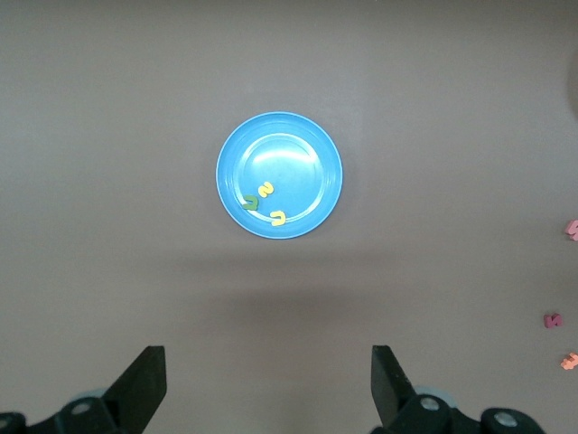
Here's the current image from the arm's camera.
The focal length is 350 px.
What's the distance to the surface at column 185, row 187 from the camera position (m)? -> 0.571 m
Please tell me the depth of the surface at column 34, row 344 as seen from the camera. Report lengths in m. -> 0.602 m
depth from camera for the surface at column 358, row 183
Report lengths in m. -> 0.571 m
